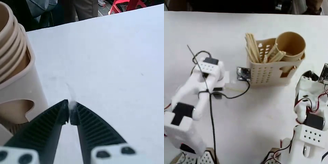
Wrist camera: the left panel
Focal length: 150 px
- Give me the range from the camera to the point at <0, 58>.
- Roughly 3.7 in
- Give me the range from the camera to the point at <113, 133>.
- Roughly 3.7 in
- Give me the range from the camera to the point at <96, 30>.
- Roughly 15.4 in
